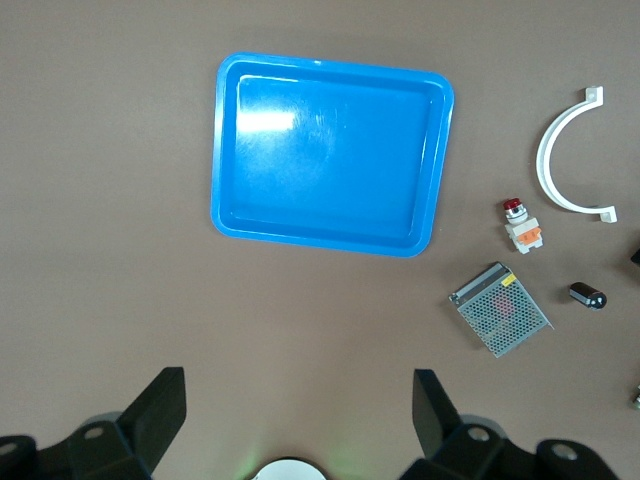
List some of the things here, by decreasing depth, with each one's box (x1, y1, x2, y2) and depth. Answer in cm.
1. metal power supply: [449, 263, 551, 357], 59.4 cm
2. blue plastic tray: [211, 53, 454, 257], 58.6 cm
3. black cylindrical part: [569, 282, 607, 310], 57.7 cm
4. red and white switch: [503, 198, 543, 254], 57.2 cm
5. white curved handle: [536, 86, 617, 223], 53.7 cm

